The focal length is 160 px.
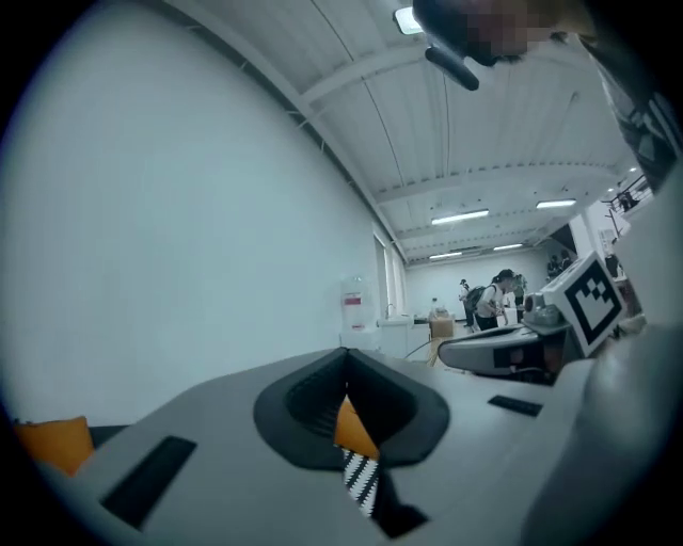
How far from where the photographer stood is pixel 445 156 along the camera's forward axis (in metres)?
1.64

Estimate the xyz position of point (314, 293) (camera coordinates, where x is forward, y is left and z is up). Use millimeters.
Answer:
(1108, 203, -143)

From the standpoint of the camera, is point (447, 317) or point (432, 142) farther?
point (447, 317)

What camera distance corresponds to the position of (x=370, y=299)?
139.8 centimetres

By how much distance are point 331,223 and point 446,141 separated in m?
1.75

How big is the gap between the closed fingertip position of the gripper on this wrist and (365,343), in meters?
1.21

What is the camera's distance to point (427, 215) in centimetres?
314.1

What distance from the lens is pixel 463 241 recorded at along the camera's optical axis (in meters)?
4.19

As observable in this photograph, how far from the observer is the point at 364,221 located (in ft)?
7.83

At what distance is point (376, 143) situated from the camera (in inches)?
61.15

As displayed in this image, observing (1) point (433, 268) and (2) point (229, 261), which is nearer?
(2) point (229, 261)

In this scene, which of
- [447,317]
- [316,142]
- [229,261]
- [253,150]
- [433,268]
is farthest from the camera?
[433,268]

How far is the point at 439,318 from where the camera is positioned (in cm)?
414.2

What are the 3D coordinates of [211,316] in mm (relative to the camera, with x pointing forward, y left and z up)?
(512, 509, -166)

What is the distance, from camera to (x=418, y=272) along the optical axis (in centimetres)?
501.9

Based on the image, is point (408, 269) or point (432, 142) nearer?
point (432, 142)

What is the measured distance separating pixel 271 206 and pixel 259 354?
2.643ft

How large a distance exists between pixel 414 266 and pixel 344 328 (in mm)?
4404

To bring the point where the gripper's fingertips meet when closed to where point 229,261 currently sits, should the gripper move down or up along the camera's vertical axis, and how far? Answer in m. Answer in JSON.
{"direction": "up", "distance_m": 0.104}

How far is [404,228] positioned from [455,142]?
2.39 metres

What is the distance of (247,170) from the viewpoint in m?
0.71

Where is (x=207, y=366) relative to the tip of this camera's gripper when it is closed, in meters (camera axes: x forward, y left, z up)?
(0.339, 0.519, -0.298)

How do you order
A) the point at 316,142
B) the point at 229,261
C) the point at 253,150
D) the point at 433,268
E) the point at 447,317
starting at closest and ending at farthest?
the point at 229,261
the point at 253,150
the point at 316,142
the point at 447,317
the point at 433,268

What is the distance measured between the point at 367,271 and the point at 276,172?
1597 mm

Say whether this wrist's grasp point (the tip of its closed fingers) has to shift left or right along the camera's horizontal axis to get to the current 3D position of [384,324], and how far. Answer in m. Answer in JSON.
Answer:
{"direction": "right", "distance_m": 0.568}

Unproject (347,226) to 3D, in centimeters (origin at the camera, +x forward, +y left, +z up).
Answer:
(180.2, -4.6, 53.8)

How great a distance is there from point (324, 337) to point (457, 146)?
2615mm
